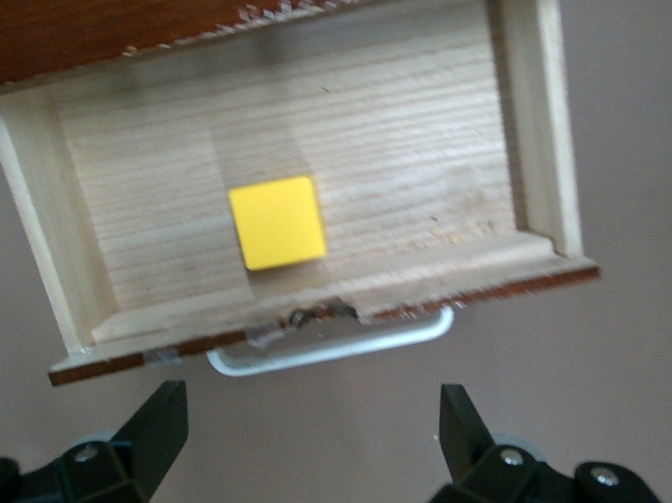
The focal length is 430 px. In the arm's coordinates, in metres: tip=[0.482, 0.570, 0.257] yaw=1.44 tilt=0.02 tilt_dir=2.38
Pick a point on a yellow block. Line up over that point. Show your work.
Yellow block: pixel (278, 216)
Going straight down, the gripper lands at: (324, 320)
Gap right in the image ≈ -0.027 m
Gap up in the image ≈ 0.063 m
Image right, in the arm's axes = (cos(yaw), sin(yaw)) = (cos(1.44), sin(1.44)) = (0.130, 0.991)
Image up, in the arm's axes = (-sin(yaw), cos(yaw)) = (-0.991, 0.130)
Move = gap right × image right + gap up × image up = -0.027 × (0.130, 0.991) + 0.063 × (-0.991, 0.130) = (-0.066, -0.019) m
New position = tip + move = (0.482, 0.570) + (-0.066, -0.019) = (0.416, 0.551) m
Distance to move = √((-0.066)² + (-0.019)²) = 0.069 m
Lined up already (within 0.02 m)? 0.069 ≥ 0.02, so no
